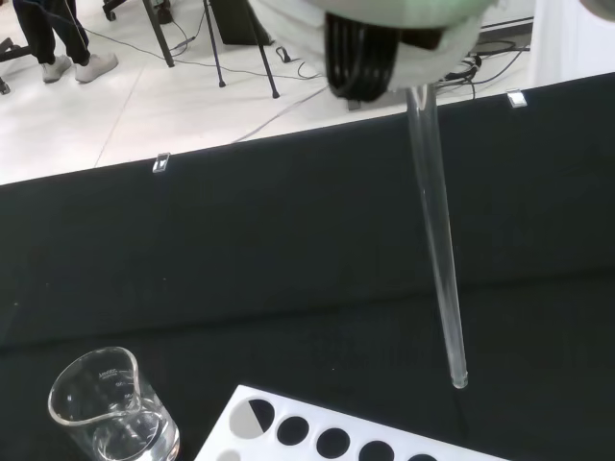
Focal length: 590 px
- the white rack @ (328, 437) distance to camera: 0.38 m
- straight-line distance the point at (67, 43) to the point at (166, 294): 2.93 m
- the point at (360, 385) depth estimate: 0.50 m
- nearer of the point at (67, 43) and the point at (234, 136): the point at (234, 136)
